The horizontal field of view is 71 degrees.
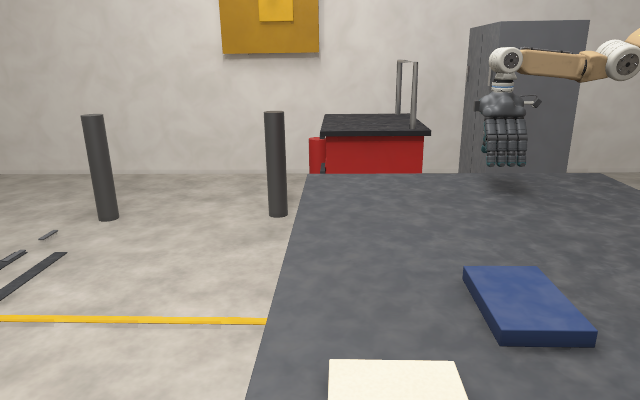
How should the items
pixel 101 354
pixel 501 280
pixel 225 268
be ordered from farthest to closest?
pixel 225 268 > pixel 101 354 > pixel 501 280

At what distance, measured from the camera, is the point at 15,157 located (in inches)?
203.47

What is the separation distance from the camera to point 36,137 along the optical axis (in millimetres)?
5085

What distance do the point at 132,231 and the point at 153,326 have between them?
4.675ft

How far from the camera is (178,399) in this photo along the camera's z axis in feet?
5.66

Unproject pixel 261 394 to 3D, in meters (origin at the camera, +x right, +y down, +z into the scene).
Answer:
(-0.071, 0.235, 0.541)

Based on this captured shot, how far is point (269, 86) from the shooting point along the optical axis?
189.19 inches

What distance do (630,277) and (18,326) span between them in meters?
2.54

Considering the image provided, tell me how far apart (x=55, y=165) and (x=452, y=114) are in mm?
4524

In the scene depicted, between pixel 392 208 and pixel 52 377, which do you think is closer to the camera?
pixel 392 208

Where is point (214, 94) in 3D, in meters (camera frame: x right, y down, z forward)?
(-1.143, -1.143, 4.856)

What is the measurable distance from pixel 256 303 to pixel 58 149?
3.96m

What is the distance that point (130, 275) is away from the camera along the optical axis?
2727 millimetres

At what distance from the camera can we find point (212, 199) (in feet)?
13.72

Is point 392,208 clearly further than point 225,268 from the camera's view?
No

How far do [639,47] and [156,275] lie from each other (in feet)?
8.36

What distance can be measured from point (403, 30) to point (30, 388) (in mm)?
4242

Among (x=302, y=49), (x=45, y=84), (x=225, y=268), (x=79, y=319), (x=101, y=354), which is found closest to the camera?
(x=101, y=354)

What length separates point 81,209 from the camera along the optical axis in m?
3.95

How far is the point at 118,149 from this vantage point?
5.09m

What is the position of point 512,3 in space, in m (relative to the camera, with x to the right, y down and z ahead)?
(1.917, -1.957, 4.462)

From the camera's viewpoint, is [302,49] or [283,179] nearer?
[283,179]

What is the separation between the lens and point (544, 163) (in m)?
3.08
